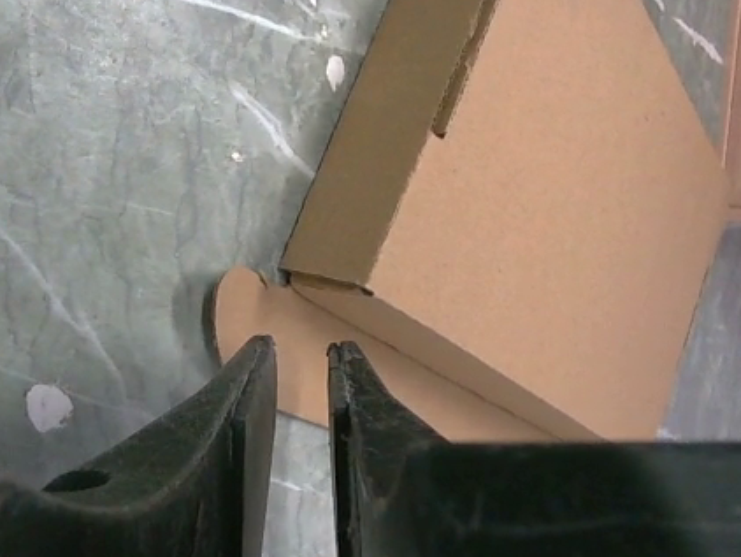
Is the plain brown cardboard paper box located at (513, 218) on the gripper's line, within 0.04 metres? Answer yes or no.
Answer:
No
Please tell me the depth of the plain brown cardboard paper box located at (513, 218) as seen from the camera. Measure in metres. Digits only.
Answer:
0.187
